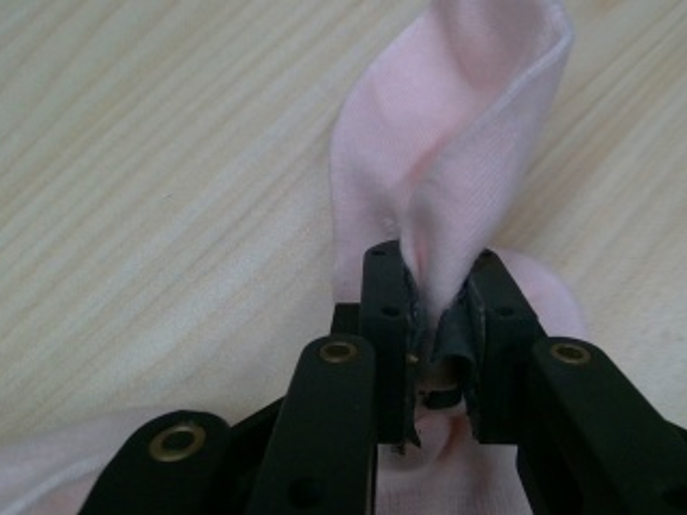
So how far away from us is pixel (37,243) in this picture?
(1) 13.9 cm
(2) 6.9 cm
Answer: (1) 13.9 cm
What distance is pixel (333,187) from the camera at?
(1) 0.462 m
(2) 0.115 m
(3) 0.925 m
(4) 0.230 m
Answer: (2) 0.115 m
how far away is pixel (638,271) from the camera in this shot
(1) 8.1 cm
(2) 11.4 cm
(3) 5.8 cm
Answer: (2) 11.4 cm
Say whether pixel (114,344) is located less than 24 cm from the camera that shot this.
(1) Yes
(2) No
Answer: (1) Yes
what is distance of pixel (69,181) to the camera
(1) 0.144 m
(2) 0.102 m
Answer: (1) 0.144 m
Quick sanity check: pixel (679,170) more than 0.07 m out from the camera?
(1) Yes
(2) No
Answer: (1) Yes
